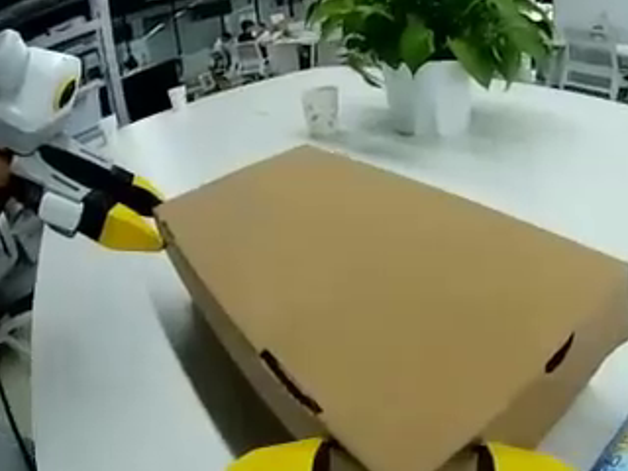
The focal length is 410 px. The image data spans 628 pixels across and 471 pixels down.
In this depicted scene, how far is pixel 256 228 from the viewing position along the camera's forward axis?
24.2 cm

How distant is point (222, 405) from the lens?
0.250m

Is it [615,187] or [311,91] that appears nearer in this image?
[615,187]

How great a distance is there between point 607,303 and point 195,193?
282 millimetres

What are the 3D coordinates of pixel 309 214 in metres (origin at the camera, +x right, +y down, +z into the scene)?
(-0.003, -0.012, 0.244)

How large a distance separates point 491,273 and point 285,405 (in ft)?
0.328

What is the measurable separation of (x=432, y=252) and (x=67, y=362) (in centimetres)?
32.5

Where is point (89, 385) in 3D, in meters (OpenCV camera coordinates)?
(-0.187, 0.114, 0.284)

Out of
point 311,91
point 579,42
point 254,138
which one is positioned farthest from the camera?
point 579,42

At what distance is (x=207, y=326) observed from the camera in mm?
324

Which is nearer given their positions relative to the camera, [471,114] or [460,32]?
[460,32]

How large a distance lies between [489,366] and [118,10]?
6.888 m

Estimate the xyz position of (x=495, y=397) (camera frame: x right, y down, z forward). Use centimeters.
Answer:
(5.4, 5.0, 11.1)

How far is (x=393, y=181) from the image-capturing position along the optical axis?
0.855ft

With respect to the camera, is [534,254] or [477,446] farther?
[534,254]

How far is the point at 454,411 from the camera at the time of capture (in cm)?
11.2

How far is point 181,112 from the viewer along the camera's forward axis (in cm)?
133.9

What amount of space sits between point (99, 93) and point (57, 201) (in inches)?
82.19

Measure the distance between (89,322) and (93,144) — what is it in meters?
1.113

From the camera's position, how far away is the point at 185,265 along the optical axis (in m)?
0.242

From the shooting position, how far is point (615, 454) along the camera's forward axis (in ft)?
0.381

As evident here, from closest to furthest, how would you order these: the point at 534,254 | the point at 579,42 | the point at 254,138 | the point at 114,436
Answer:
the point at 534,254
the point at 114,436
the point at 254,138
the point at 579,42

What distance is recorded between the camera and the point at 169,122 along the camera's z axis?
1.213 metres
